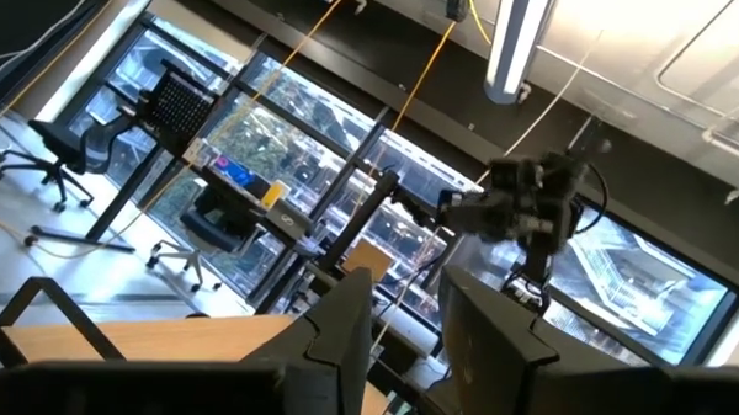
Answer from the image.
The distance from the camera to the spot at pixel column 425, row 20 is 288.7 cm.
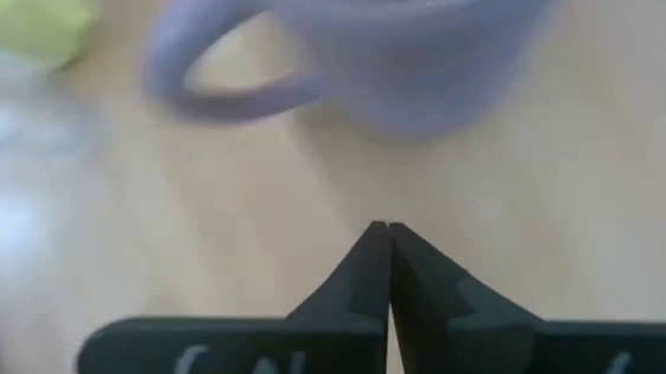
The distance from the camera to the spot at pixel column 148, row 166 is 36.9 cm.
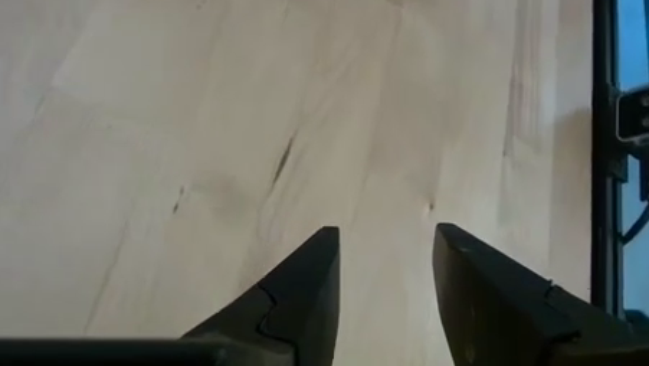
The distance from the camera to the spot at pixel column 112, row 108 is 19.1 cm.
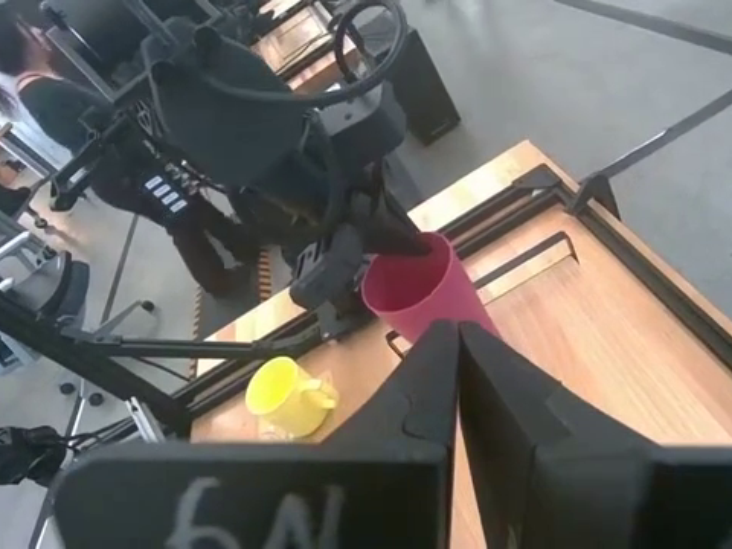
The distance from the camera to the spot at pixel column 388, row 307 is 41.4 cm.
